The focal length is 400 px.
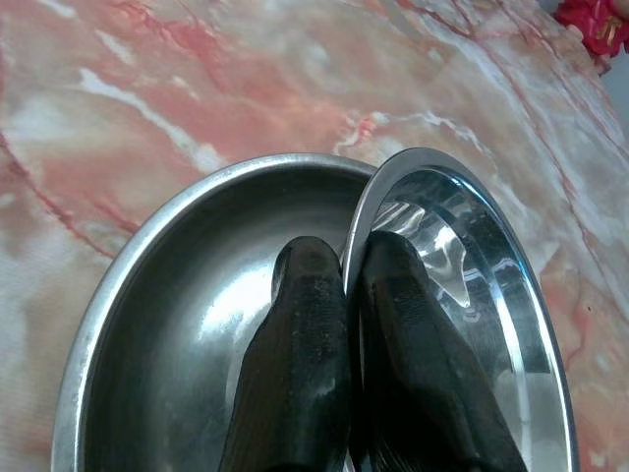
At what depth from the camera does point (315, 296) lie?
0.07m

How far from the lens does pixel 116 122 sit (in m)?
0.18

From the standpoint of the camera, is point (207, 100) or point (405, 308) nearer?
point (405, 308)

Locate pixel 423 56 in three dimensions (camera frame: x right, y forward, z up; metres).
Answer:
(0.097, 0.360, 0.163)

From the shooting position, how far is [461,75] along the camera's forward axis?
0.38 m

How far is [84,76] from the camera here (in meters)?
0.18

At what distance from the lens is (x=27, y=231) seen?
0.456 feet

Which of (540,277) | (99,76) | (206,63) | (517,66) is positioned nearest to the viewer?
(99,76)

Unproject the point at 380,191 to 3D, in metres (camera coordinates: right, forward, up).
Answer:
(0.017, 0.108, 0.012)

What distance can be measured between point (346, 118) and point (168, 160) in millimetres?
124

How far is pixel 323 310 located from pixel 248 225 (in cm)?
9.1

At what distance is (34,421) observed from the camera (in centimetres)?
11.5

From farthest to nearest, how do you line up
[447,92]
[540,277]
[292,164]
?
[447,92]
[540,277]
[292,164]

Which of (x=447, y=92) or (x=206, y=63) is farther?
(x=447, y=92)

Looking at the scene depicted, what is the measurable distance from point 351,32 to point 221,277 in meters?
0.26

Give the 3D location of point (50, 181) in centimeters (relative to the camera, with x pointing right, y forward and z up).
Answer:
(-10.2, 15.1, 2.1)

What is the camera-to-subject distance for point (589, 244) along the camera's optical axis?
341 millimetres

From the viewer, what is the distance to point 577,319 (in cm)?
27.8

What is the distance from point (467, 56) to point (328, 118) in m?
0.25

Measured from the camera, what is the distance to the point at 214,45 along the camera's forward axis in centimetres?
23.2

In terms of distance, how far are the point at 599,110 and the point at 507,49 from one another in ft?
0.60

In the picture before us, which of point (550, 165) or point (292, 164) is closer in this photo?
point (292, 164)

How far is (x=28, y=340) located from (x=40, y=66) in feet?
0.40
